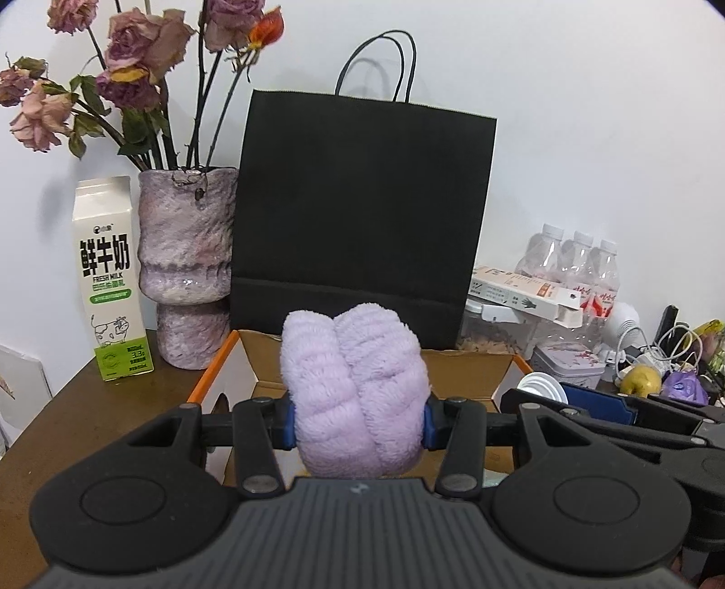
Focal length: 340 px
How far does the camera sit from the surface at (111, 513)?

About 39 mm from the camera.

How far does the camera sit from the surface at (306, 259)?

About 338 mm from the camera.

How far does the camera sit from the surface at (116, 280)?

About 296 mm from the camera.

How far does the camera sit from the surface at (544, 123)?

About 384 mm from the camera.

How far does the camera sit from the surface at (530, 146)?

About 397 mm from the camera.

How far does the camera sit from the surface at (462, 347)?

About 385 mm from the camera.

